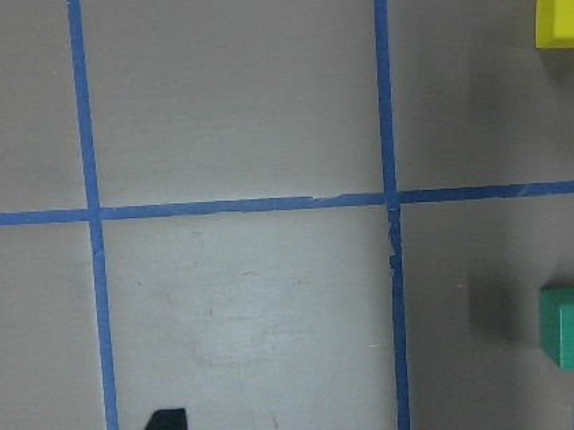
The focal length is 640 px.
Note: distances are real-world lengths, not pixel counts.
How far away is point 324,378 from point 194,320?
0.380 ft

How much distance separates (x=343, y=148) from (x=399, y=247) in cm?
9.1

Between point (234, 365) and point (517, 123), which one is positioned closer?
point (517, 123)

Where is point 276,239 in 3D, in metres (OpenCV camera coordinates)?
(-0.008, 0.019, 0.513)

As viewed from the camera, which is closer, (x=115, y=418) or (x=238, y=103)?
(x=238, y=103)

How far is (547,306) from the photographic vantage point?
1.555 feet

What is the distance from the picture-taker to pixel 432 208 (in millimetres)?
496

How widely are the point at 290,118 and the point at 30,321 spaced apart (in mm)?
271

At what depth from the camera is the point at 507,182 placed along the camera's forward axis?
0.489 m

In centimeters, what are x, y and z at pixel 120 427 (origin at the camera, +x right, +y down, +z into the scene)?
(-13.7, 17.7, 54.9)

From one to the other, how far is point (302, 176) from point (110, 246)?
16.5cm

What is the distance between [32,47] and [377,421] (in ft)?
1.329

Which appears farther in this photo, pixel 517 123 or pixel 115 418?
pixel 115 418

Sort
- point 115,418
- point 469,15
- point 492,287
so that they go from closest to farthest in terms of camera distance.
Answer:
point 469,15, point 492,287, point 115,418

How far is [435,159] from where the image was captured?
49.1 centimetres

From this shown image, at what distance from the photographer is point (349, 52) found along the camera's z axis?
0.483 m

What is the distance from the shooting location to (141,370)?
541mm

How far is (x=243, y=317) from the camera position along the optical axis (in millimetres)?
525

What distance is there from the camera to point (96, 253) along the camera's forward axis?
0.529 metres

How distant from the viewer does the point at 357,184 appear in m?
0.500

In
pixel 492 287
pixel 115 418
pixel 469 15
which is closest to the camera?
pixel 469 15

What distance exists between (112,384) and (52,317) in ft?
0.242

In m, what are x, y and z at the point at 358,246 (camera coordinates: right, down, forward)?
(0.057, 0.025, 0.507)
